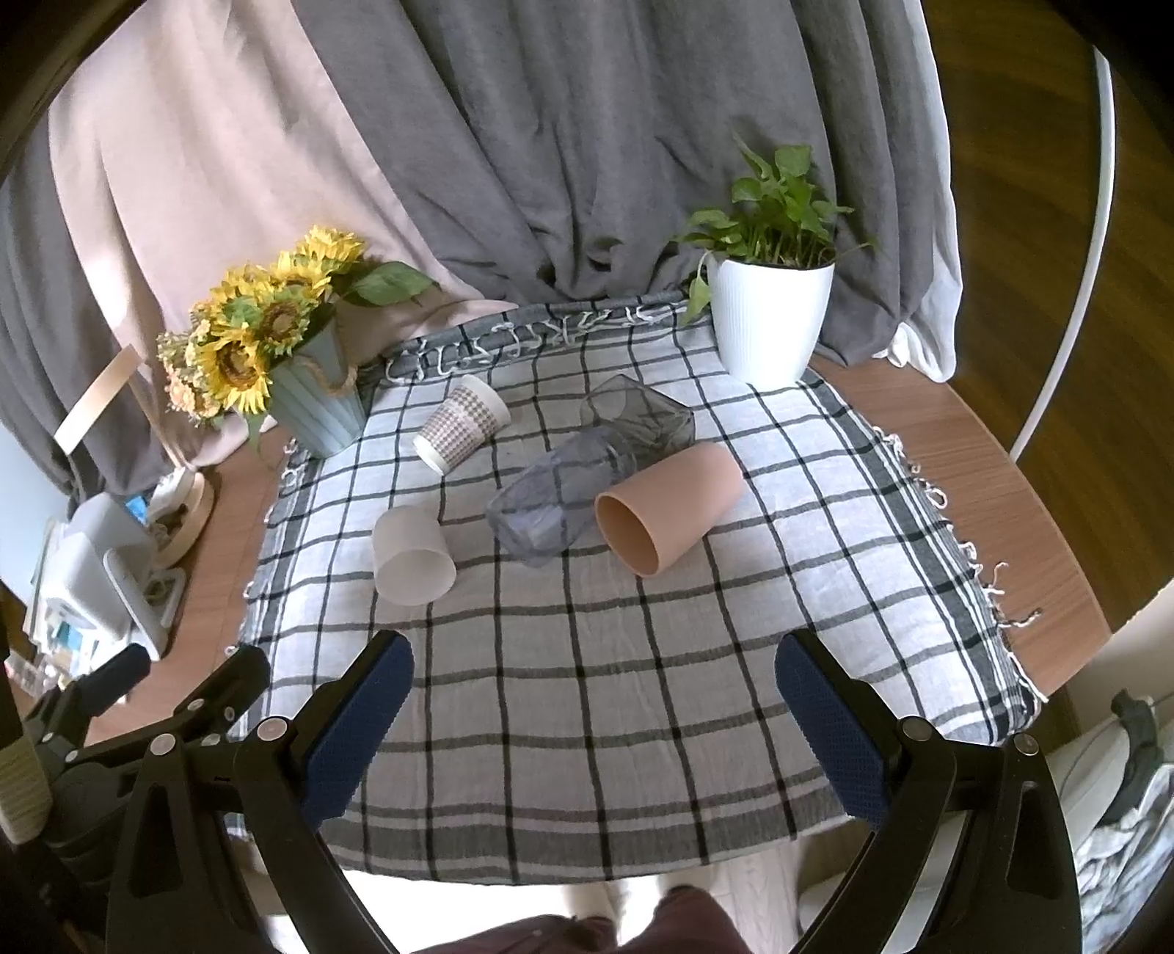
1. Which is closer: the white cup near (x=412, y=555), the sunflower vase? Tell me briefly.
The white cup, by the look of it.
2. please estimate depth for the white potted plant
Tell me briefly.
Its depth is about 16.1 inches.
3. What is the distance between the camera and the patterned paper cup near (x=463, y=423)? Tell me briefly.
Roughly 17.4 inches.
4. The patterned paper cup near (x=463, y=423) — real length? Tell me briefly.
4.0 inches end to end.
5. What's your best estimate of how long the peach cup near (x=668, y=507) is? Tell me briefly.
Estimated 4.9 inches.
6. Does the peach cup near (x=668, y=507) measure wider than 1 inch across? Reply YES or NO.
YES.
7. How far away from the viewer does the peach cup near (x=668, y=507) sit? Tell me briefly.
Depth: 12.5 inches.
